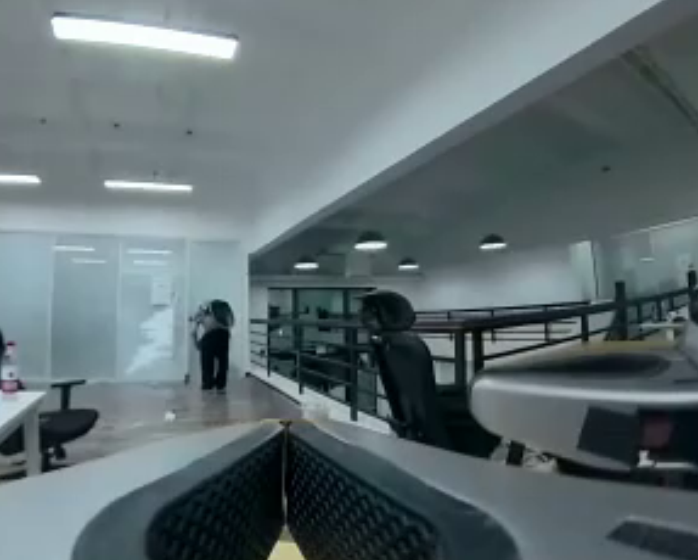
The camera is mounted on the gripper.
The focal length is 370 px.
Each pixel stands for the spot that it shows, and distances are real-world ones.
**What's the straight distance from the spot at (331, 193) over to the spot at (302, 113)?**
142 centimetres

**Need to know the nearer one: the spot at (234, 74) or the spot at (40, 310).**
the spot at (234, 74)

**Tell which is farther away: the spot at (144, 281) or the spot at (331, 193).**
the spot at (144, 281)

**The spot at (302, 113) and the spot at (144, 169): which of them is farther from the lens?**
the spot at (144, 169)

